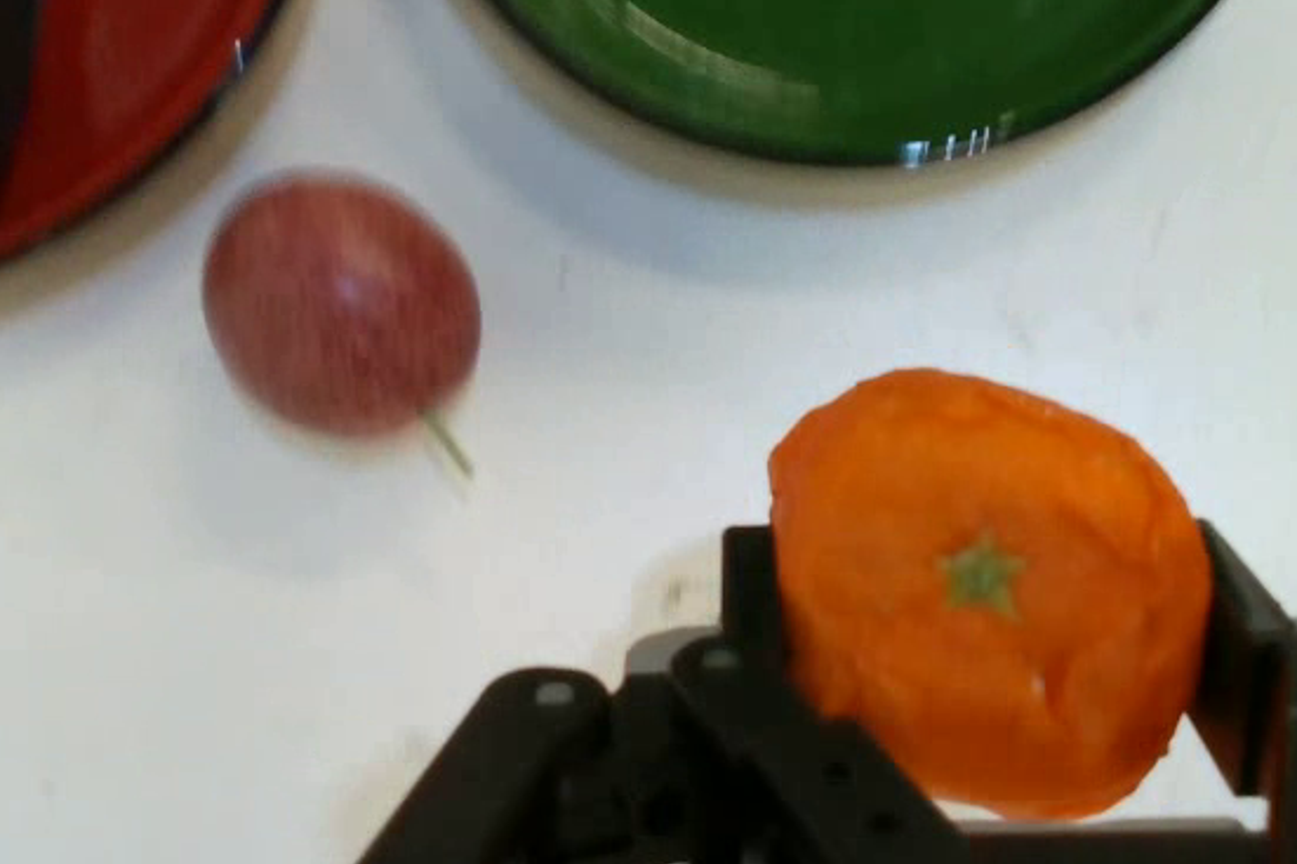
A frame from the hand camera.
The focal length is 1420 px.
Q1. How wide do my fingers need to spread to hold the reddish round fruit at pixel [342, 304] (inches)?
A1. 2.5 in

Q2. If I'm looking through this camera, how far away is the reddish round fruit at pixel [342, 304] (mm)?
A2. 309 mm

